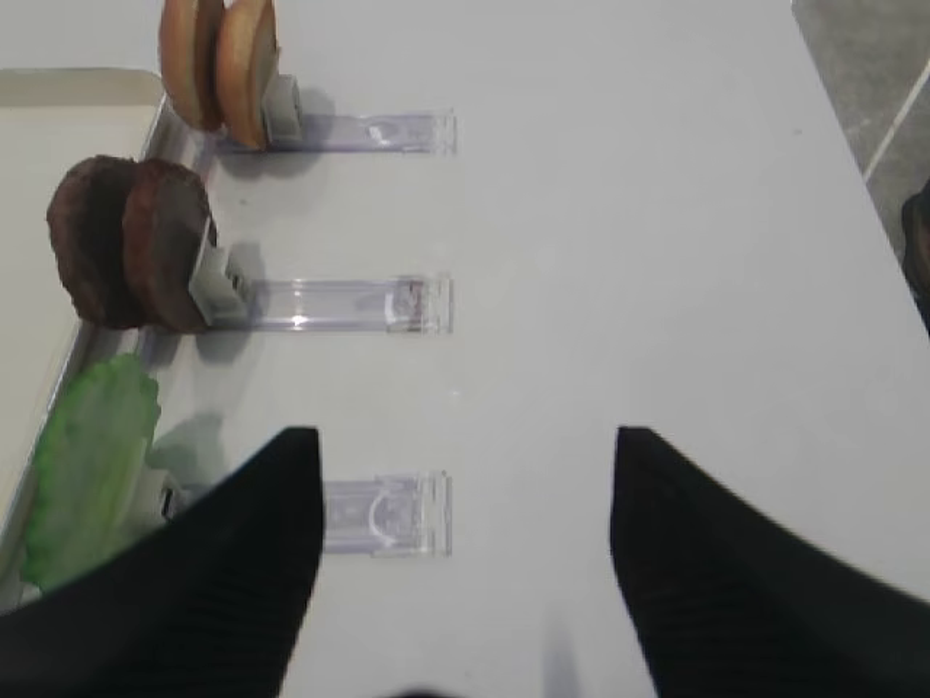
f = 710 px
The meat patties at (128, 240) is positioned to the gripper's left.
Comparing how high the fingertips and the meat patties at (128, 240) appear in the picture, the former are lower.
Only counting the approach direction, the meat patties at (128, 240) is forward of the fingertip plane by 22.2 centimetres.
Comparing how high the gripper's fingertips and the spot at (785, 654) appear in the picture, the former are higher.
